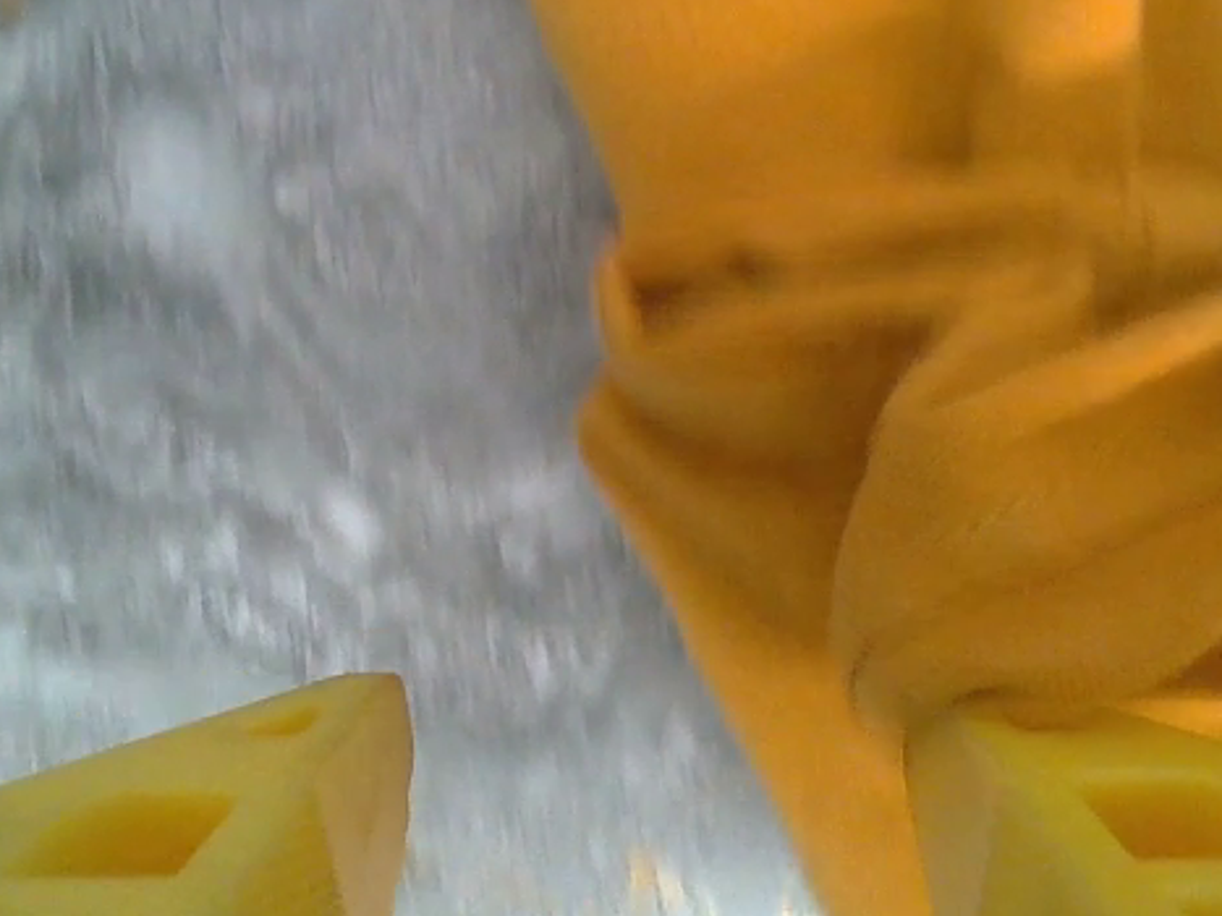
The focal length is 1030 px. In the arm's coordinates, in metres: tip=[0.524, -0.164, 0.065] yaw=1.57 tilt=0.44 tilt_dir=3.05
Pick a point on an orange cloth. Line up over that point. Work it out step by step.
Orange cloth: pixel (1006, 53)
Where the gripper would land: (640, 610)
Error right in the image ≈ 0.041 m
Error up in the image ≈ 0.066 m
Image right, in the arm's axes = (cos(yaw), sin(yaw)) = (cos(1.57), sin(1.57)) = (0.001, 1.000)
Image up, in the arm's axes = (-sin(yaw), cos(yaw)) = (-1.000, 0.001)
Move = error right · image right + error up · image up = 0.041 · (0.001, 1.000) + 0.066 · (-1.000, 0.001) = (-0.066, 0.041) m
New position = tip + move = (0.524, -0.164) + (-0.066, 0.041) = (0.458, -0.123) m
Distance to move = √((-0.066)² + 0.041²) = 0.078 m
Lined up before the move (within 0.02 m)? 0.078 ≥ 0.02, so no
